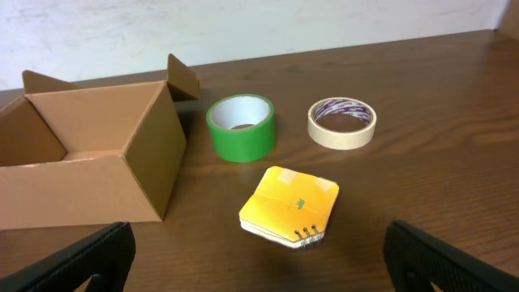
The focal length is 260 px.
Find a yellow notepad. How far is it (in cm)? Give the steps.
Pixel: (285, 212)
Endpoints: (252, 194), (327, 219)
Size in pixels = √((327 − 252)² + (219 − 194)²) = 79 px
Physical size ≈ 7.9 cm
Depth = focal length × physical size / size in pixels = 260 × 7.9 / 79 = 26.0 cm
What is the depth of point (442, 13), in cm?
55.9
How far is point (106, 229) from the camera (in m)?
0.08
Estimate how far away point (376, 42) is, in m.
0.59
